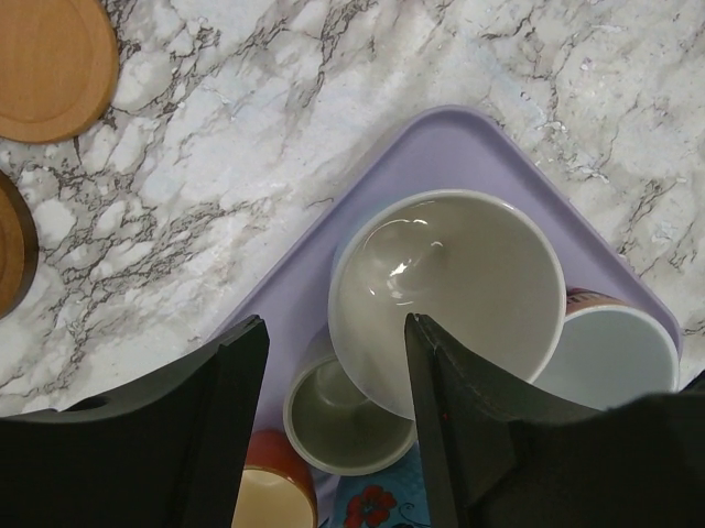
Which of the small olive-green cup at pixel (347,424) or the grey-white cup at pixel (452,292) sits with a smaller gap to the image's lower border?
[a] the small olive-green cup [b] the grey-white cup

a

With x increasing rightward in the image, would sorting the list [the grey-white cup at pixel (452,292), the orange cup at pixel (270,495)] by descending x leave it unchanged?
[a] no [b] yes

b

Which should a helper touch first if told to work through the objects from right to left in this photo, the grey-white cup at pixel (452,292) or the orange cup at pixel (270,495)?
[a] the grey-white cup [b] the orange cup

a

